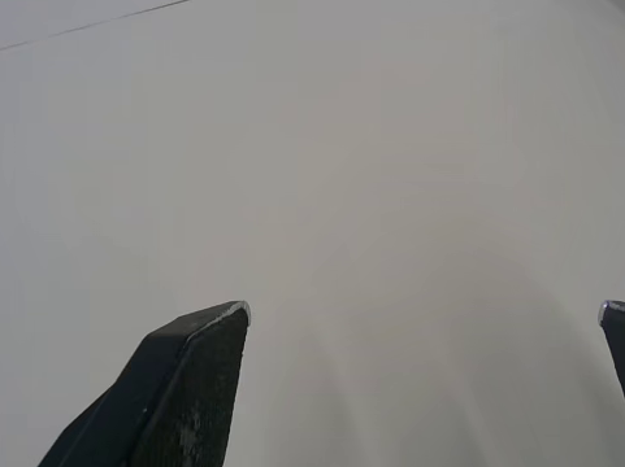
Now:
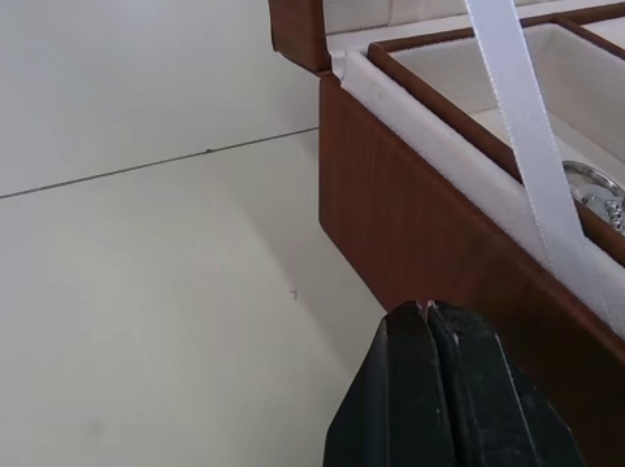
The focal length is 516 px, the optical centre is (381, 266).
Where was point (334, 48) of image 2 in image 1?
out of view
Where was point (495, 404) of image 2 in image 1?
on the gripper
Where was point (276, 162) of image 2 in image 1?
out of view
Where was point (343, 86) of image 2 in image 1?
out of view
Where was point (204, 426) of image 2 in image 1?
[540, 39]
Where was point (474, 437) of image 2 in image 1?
on the gripper
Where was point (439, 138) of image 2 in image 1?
out of view
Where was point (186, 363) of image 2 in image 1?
[521, 18]
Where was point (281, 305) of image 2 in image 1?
out of view
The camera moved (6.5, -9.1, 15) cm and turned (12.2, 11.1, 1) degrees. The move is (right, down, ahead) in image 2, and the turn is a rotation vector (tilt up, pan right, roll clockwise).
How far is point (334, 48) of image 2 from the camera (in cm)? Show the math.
Same point in image 1: out of view, so can't triangulate
Estimated depth ≈ 13.6 cm
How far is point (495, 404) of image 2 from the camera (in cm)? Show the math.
Same point in image 1: it moves with the camera, so can't triangulate
Estimated depth ≈ 6.6 cm
